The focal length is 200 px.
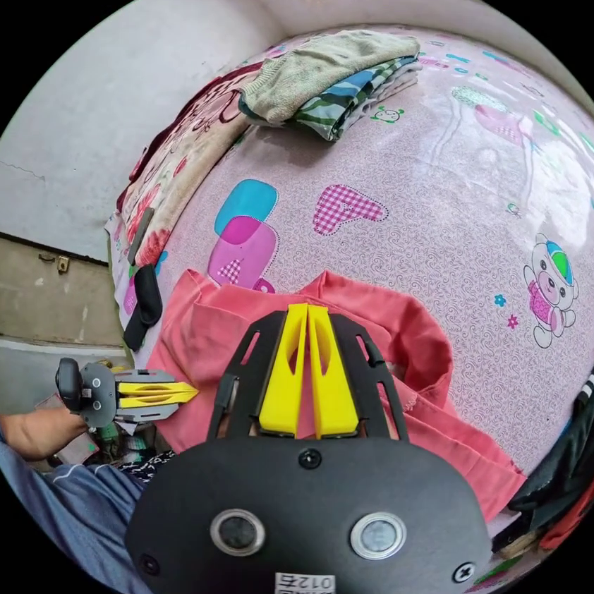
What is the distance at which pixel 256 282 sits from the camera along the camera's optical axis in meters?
0.34

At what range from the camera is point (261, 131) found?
1.519ft

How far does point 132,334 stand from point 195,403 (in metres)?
0.41

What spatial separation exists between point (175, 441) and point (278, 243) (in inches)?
17.30

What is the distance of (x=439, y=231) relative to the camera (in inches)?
8.86

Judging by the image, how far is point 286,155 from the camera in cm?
38.7

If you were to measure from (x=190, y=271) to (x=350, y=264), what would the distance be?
1.077ft

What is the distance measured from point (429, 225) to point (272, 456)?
308 millimetres

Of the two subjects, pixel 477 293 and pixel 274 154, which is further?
pixel 274 154

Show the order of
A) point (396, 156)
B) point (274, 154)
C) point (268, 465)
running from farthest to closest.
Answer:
point (274, 154) > point (396, 156) > point (268, 465)

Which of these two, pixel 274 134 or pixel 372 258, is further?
pixel 274 134

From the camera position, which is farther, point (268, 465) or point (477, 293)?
point (477, 293)

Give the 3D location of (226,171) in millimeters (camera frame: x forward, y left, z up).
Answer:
(483, 204, 359)

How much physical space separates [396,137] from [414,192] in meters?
0.15

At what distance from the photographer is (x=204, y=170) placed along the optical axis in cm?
51.3

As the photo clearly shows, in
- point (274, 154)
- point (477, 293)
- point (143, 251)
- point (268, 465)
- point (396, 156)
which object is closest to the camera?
point (268, 465)

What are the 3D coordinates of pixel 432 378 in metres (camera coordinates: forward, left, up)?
(0.164, -0.139, -0.083)

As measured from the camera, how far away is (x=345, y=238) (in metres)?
0.29

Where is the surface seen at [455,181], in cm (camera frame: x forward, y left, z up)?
(22.2, -24.9, 18.7)

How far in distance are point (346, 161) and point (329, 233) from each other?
159mm

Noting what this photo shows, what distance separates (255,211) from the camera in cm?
38.5

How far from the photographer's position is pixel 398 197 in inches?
10.24

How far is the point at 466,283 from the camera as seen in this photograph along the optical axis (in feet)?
0.65
